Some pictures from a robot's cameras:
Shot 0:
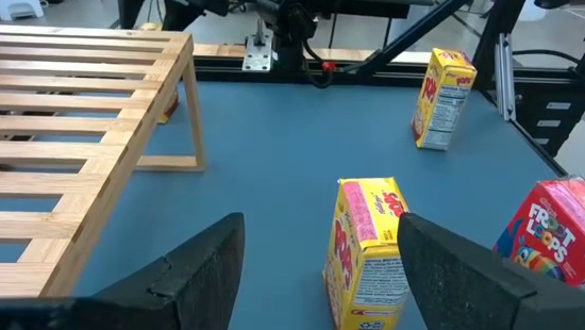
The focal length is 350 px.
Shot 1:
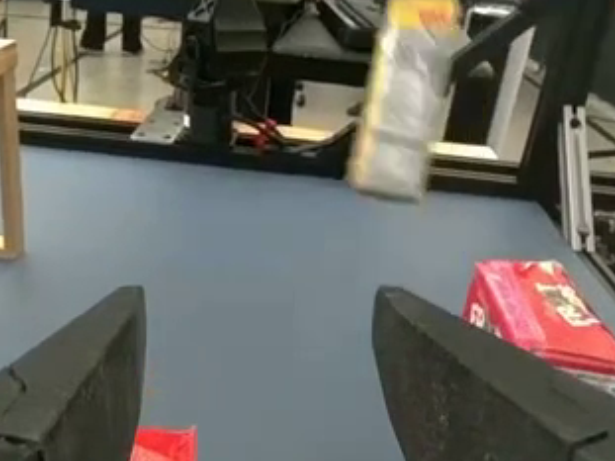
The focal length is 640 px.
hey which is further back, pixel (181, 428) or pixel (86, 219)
pixel (86, 219)

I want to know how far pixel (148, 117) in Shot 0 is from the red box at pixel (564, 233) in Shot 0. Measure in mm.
300

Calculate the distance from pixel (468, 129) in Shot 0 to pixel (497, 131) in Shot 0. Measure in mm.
48

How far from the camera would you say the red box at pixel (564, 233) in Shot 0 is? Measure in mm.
241

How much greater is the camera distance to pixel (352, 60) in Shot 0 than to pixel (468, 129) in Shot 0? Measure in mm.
146

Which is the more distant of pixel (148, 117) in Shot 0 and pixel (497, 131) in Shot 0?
pixel (497, 131) in Shot 0

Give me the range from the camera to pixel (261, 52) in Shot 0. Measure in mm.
689

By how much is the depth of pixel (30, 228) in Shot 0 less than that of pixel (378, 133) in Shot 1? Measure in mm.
121

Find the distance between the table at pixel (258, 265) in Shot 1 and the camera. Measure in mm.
523

